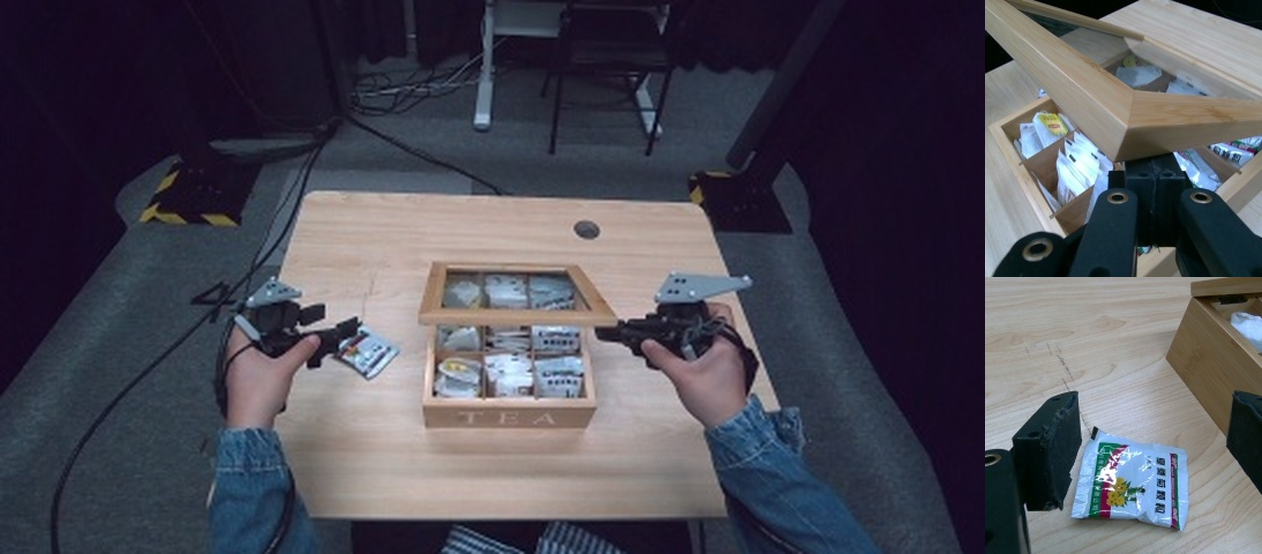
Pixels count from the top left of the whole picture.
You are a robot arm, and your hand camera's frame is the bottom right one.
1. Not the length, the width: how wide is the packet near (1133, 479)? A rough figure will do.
About 80 millimeters
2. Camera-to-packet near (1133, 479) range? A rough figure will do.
About 175 millimeters
